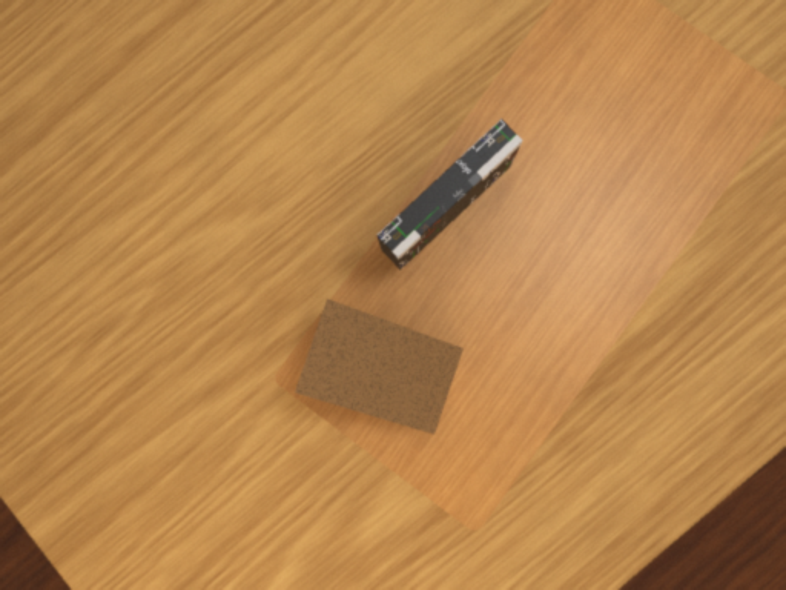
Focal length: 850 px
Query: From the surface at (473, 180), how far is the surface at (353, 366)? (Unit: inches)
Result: 8.9 inches
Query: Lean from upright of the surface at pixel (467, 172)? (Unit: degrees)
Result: 90 deg
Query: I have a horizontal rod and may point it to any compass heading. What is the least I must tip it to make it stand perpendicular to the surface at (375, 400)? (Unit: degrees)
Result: 59 deg
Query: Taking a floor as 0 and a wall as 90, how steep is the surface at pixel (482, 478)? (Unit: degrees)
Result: 0 deg
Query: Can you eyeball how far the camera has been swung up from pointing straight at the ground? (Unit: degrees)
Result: 5 deg
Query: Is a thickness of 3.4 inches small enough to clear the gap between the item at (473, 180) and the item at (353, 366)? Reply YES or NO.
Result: NO
